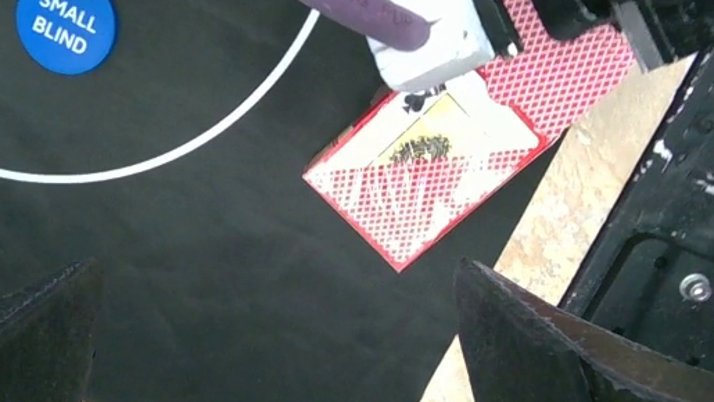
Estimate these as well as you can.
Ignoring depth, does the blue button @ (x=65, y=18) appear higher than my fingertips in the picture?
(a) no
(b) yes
(b) yes
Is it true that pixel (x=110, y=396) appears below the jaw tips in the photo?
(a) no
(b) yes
(b) yes
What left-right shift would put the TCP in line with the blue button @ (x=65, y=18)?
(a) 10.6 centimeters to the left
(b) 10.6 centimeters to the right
(a) 10.6 centimeters to the left
